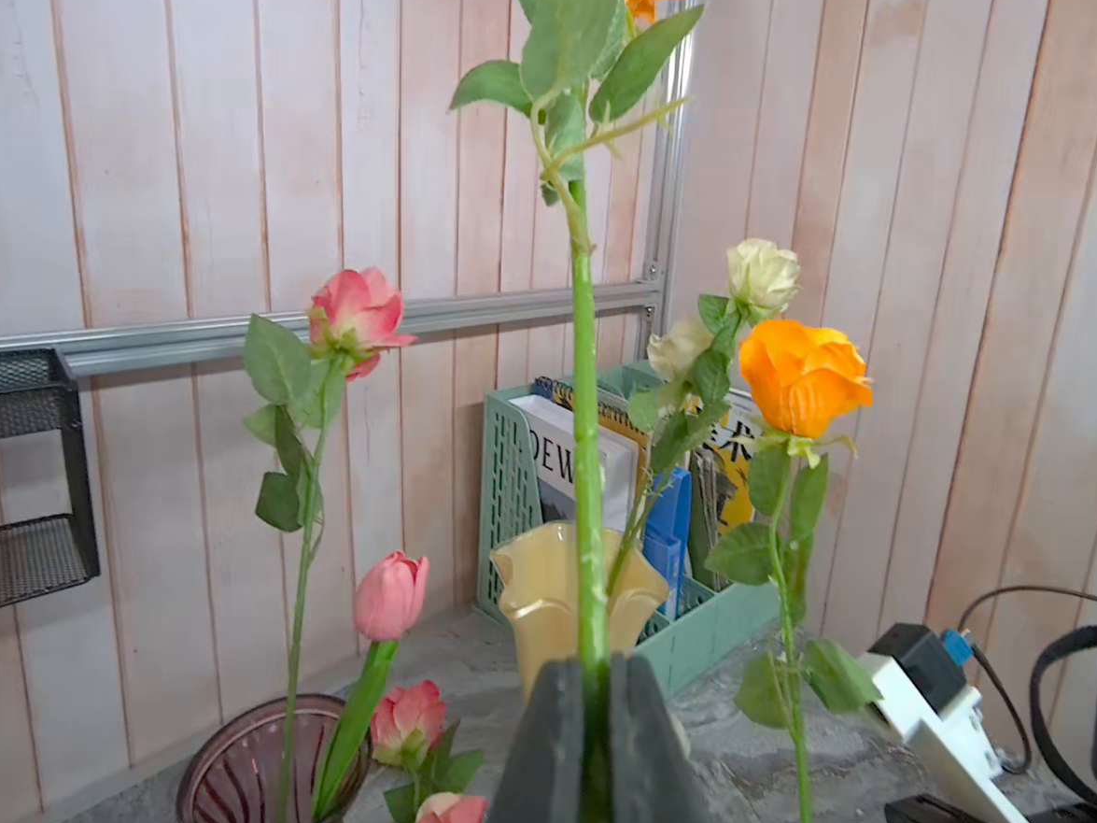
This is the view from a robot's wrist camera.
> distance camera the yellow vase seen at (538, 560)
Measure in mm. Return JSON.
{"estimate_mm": 548}
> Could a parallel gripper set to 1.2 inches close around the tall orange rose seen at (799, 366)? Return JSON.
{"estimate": false}
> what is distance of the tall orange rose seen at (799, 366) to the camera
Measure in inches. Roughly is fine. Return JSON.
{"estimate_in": 13}
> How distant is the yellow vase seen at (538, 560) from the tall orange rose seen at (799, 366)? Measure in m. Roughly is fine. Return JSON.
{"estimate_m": 0.32}
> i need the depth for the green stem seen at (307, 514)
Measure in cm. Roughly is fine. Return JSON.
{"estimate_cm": 41}
